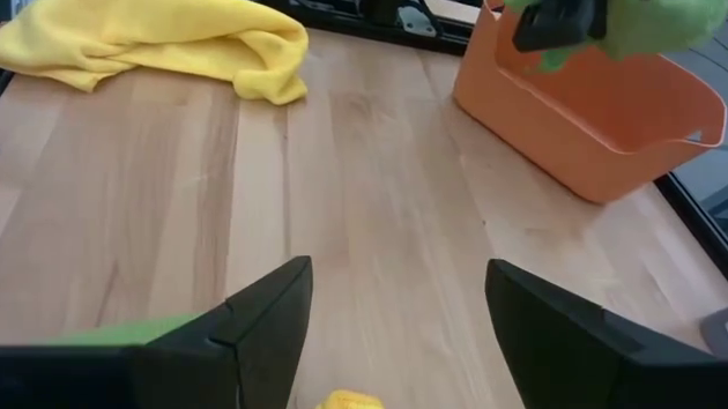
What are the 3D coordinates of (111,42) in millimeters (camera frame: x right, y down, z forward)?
(-230, -148, 343)

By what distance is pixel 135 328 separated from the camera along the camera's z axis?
23.1cm

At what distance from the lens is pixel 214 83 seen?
38.0 centimetres

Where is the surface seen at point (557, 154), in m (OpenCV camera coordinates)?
(0.214, -0.055, 0.412)

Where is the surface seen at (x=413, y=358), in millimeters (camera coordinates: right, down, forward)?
(35, 110, 267)

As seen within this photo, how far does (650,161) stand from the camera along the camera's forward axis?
1.192 feet

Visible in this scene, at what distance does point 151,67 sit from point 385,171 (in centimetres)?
24.7

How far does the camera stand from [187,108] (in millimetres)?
352

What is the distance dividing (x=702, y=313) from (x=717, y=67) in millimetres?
3869

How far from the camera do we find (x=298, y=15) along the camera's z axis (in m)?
0.481

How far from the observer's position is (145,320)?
23.5cm

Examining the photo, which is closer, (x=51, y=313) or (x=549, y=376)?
(x=549, y=376)

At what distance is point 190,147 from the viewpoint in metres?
0.325

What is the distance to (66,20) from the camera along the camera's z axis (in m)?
0.318

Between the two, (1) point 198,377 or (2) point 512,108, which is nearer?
(1) point 198,377

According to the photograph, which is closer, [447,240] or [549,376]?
[549,376]

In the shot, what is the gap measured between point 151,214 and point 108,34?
188 mm

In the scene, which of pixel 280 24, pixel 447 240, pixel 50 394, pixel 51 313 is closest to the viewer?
pixel 50 394

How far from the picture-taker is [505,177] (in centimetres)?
41.8

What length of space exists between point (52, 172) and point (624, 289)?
506mm

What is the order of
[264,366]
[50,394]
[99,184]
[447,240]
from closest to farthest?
[50,394], [264,366], [99,184], [447,240]

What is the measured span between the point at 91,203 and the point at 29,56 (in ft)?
0.484

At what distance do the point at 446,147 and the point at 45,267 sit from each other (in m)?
0.362
